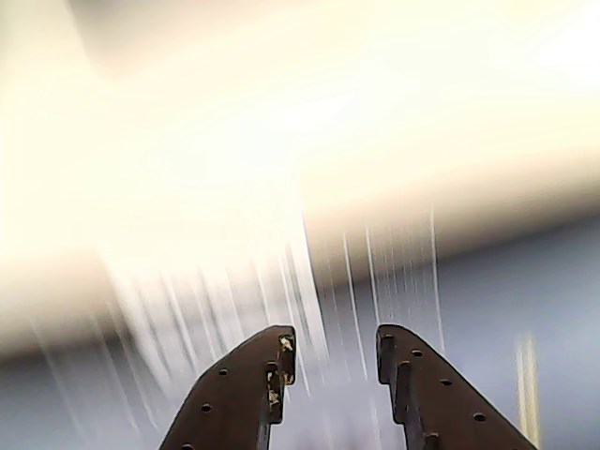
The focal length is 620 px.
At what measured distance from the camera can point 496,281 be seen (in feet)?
0.77

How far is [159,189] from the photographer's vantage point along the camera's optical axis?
0.687 ft

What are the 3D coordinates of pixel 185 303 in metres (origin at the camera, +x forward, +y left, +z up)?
(0.221, 0.049, -0.029)

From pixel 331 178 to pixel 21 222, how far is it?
10.9 cm

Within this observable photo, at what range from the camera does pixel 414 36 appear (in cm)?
20.8

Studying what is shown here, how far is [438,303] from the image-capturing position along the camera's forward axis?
0.23 m

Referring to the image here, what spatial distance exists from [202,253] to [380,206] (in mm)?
65

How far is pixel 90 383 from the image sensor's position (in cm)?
22.6

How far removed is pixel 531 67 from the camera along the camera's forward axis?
0.713 feet

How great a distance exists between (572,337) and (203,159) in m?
0.16

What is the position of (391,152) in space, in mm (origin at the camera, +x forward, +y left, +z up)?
(218, -25, 25)

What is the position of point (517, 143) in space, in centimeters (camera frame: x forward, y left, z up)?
(22.3, -7.2, 2.9)

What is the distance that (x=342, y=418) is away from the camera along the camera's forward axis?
23.6cm

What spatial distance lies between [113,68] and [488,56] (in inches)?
5.08

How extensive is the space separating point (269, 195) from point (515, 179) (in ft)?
0.30

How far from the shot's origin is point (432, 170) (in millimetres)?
221

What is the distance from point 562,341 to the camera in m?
0.24

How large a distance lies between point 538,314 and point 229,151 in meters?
0.13
